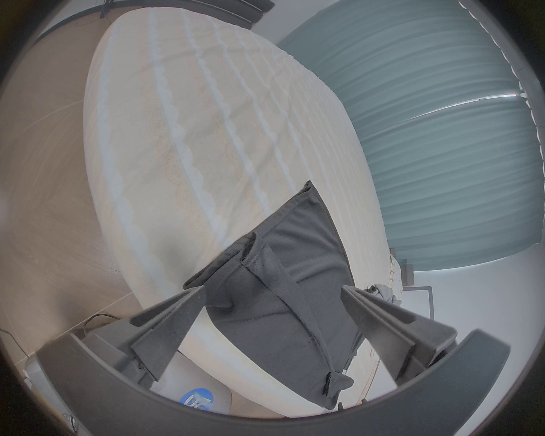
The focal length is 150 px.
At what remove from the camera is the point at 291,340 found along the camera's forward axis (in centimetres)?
18.4

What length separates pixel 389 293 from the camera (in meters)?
0.547

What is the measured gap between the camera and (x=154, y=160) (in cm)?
11.4

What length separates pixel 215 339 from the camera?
0.126 m

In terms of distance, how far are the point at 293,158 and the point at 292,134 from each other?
6.7cm

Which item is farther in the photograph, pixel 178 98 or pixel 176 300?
pixel 178 98

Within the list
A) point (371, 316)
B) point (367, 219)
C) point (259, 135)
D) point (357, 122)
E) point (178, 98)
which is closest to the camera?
point (371, 316)

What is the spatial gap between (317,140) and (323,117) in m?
0.187

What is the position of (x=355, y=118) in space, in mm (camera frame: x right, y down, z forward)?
(858, -1021, 1203)

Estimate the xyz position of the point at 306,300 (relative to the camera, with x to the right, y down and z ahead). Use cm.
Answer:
(5.8, 13.5, 22.0)

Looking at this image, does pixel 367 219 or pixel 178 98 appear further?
pixel 367 219

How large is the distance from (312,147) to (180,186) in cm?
31.6

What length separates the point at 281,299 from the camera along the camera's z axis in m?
0.183

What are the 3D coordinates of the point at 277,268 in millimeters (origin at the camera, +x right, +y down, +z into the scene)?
(8, 68, 192)

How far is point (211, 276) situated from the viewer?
0.132m

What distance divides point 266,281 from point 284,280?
1.24 inches

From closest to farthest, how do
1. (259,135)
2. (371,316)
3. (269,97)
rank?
(371,316) → (259,135) → (269,97)

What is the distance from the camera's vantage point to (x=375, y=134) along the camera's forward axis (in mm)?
1147

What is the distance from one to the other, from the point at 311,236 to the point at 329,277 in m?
0.109

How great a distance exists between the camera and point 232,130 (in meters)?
0.184

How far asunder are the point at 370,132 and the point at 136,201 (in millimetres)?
1758

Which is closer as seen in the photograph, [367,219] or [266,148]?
[266,148]

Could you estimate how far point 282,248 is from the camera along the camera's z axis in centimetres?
20.8
